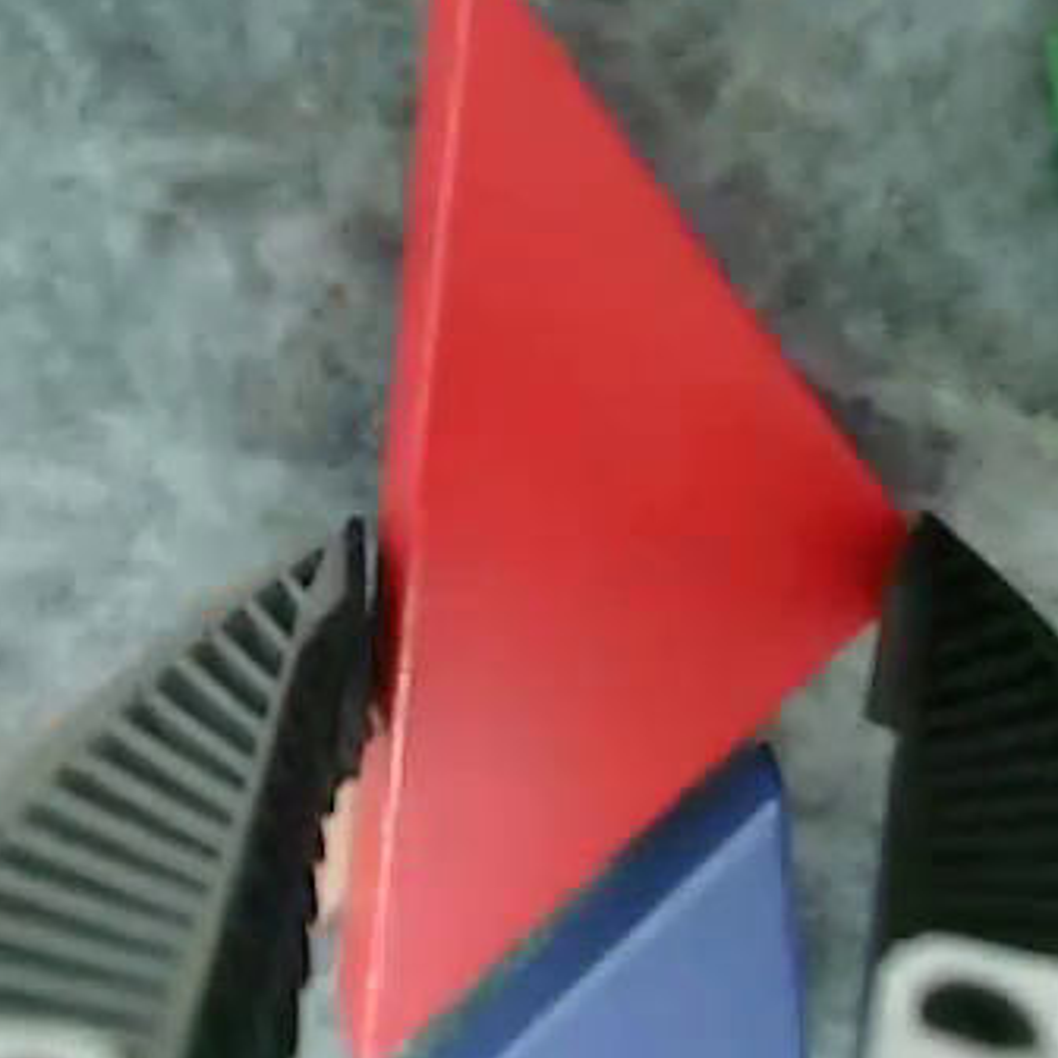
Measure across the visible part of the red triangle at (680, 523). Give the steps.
Actual size ≈ 4.2 cm
Edges: (386, 498), (900, 542)
Size in the image = sqrt((900 - 386)^2 + (542 - 498)^2) = 516 px
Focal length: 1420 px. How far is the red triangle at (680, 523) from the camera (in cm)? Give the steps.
Depth = focal length * actual size / size in the image = 1420 * 4.2 / 516 = 11.6 cm
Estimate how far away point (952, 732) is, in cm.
9.6
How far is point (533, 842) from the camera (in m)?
0.119
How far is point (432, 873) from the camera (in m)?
0.119
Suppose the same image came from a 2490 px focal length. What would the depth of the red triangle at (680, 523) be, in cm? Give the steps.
Depth = focal length * actual size / size in the image = 2490 * 4.2 / 516 = 20.3 cm
